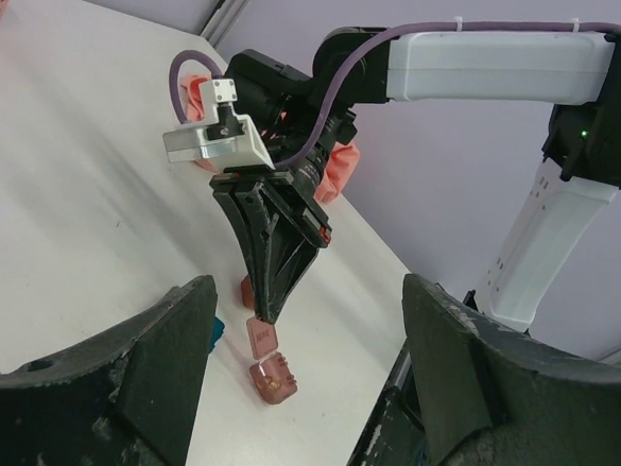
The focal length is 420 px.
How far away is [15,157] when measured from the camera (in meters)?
0.353

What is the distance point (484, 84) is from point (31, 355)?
1.270ft

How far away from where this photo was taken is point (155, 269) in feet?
1.247

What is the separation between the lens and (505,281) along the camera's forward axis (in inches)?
17.90

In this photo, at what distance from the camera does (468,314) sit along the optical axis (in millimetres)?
101

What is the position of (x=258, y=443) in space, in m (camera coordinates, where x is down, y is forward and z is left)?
(0.170, 0.337, 0.042)

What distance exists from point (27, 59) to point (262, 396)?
0.433m

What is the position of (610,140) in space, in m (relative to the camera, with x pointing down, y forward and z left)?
(-0.077, 0.340, -0.252)

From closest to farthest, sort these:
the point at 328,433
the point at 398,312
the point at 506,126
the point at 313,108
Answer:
the point at 313,108
the point at 328,433
the point at 398,312
the point at 506,126

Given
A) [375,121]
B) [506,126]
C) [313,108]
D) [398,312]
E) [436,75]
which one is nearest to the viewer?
[436,75]

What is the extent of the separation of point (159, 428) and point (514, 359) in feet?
0.247

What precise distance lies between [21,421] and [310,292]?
48.0 cm

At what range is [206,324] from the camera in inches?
5.25

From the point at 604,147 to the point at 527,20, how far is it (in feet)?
1.500

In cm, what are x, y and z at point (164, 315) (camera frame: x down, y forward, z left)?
(2.0, 10.2, 3.6)

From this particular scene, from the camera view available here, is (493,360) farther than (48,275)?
No

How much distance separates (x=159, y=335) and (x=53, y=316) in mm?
248

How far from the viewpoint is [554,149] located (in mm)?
406

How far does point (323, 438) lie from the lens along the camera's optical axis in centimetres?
38.5

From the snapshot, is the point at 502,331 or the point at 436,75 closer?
the point at 502,331

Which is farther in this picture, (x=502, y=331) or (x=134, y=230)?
(x=134, y=230)

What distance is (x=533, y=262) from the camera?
1.423ft

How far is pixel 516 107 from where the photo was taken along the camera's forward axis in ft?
2.350
